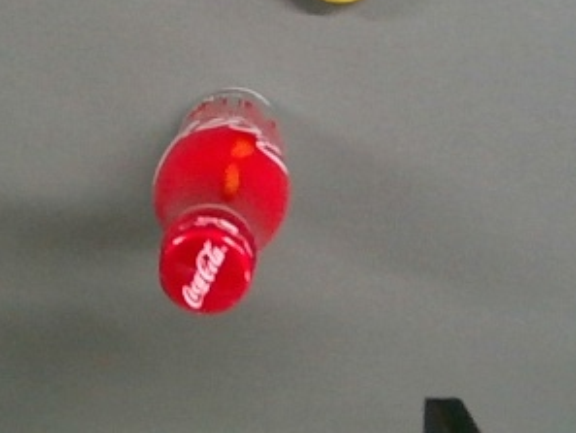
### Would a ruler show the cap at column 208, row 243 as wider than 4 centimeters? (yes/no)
no

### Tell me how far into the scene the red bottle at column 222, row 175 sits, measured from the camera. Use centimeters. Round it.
The red bottle at column 222, row 175 sits about 25 centimeters away.

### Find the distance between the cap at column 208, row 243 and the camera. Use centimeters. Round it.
21 centimeters.

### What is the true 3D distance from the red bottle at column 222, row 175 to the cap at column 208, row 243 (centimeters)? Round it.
About 4 centimeters.

